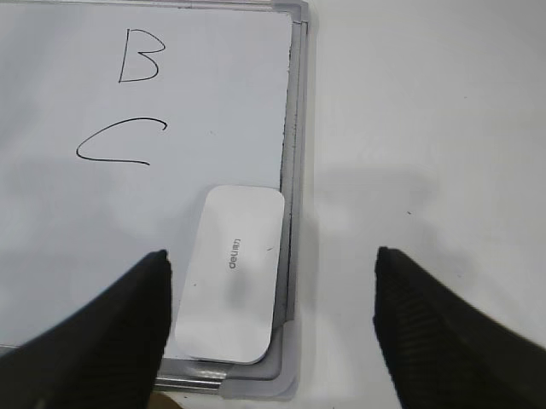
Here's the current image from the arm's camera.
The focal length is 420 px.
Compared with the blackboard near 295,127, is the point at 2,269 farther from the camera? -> No
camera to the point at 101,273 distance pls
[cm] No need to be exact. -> 32 cm
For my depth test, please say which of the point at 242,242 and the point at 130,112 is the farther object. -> The point at 130,112
